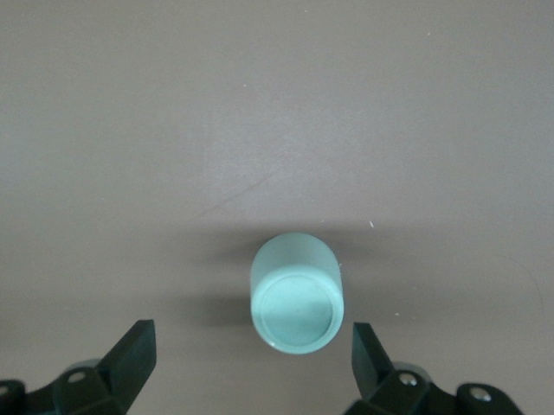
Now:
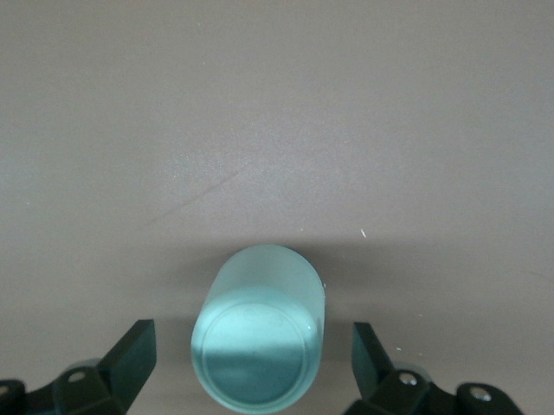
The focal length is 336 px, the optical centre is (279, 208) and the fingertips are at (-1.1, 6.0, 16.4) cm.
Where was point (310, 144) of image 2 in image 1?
[330, 153]
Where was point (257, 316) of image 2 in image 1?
[300, 285]
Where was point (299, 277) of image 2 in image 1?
[325, 258]
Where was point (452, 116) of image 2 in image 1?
[445, 130]
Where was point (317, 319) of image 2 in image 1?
[339, 288]
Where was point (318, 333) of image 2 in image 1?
[341, 297]
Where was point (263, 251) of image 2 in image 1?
[296, 237]
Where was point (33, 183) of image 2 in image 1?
[104, 182]
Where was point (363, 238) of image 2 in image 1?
[371, 227]
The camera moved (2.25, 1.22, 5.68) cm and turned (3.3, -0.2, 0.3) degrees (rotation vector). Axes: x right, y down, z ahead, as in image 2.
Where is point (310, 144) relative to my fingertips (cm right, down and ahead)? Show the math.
In image 1: (330, 153)
Lens distortion: small
Corrected for the turn = (330, 153) rotated by (-3.3, 0.2, -0.3) degrees = (331, 172)
Parallax in y = 172 - 144 = 28 px
Pixels from centre = 172 - 208 = -36 px
Depth = (focal length * move down - pixels from centre * move ahead) / parallax = (336 * 1.22 - (-36) * 5.68) / 28 = (409.92 - (-204.48)) / 28 = 614.4 / 28 = 21.9 cm
Right of the camera = (x - centre x) * depth / focal length = (310 - 279) * 21.9 / 336 = 2.0 cm
Down from the camera = (y - centre y) * depth / focal length = (144 - 208) * 21.9 / 336 = -4.2 cm
From the fingertips = (right, down, depth) - fingertips = (2.0, -4.2, 21.9) - (-1.1, 6.0, 16.4) = (3.1, -10.2, 5.5) cm
Would closing now pinch that exact spot? no
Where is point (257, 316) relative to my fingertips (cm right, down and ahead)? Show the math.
In image 1: (300, 285)
Lens distortion: small
Corrected for the turn = (300, 285) rotated by (-3.3, 0.2, -0.3) degrees = (302, 306)
Parallax in x = 302 - 257 = 45 px
Pixels from centre = 302 - 279 = 23 px
Depth = (focal length * move right - pixels from centre * move ahead) / parallax = (336 * 2.25 - 23 * 5.68) / 45 = (756 - 130.64) / 45 = 625.36 / 45 = 13.9 cm
Right of the camera = (x - centre x) * depth / focal length = (257 - 279) * 13.9 / 336 = -0.9 cm
Down from the camera = (y - centre y) * depth / focal length = (316 - 208) * 13.9 / 336 = 4.5 cm
From the fingertips = (right, down, depth) - fingertips = (-0.9, 4.5, 13.9) - (-1.1, 6.0, 16.4) = (0.2, -1.5, -2.5) cm
Would closing now pinch that exact spot? maybe
